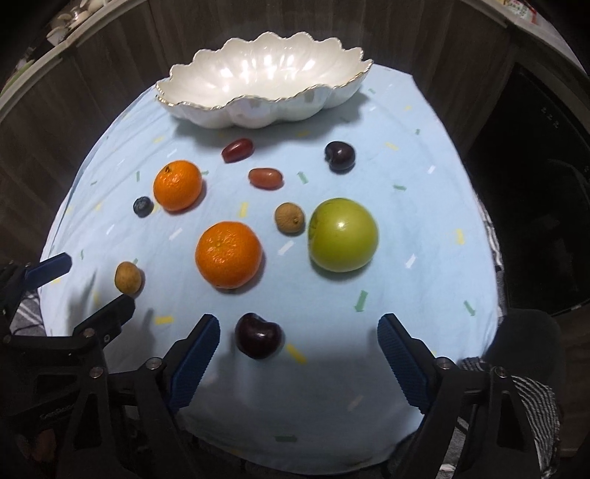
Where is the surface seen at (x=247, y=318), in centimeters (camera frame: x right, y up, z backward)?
(-3.1, -4.0, -13.4)

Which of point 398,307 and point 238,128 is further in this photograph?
point 238,128

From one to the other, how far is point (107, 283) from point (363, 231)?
0.22 m

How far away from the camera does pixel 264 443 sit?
11.3cm

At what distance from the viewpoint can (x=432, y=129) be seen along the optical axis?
226mm

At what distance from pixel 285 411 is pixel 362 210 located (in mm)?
139

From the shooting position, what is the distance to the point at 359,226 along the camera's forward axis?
131 mm

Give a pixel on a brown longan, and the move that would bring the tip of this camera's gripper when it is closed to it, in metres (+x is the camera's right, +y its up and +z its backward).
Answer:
[128, 277], offset (-0.135, 0.018, -0.013)

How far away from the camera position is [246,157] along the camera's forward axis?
21.3 cm

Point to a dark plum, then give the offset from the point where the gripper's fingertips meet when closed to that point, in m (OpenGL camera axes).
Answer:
(339, 156), offset (0.036, 0.123, -0.058)

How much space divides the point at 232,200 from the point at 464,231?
213 mm

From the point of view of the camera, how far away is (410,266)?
160 mm

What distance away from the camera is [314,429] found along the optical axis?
0.12m

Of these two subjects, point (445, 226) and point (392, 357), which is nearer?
point (392, 357)

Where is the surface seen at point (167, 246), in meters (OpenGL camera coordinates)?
(-0.112, 0.007, -0.173)

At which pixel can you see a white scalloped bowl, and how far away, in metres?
(264,79), 0.285 metres

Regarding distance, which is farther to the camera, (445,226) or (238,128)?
(238,128)

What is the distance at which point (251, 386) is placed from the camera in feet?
0.43

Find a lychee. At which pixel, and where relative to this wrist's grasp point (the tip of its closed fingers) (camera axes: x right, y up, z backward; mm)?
[290, 217], offset (-7, 62, -34)

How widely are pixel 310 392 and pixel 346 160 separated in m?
0.19

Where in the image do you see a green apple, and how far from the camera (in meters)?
(343, 234), 0.131 meters

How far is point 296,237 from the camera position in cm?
17.4

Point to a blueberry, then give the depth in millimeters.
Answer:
[142,206], 181 millimeters
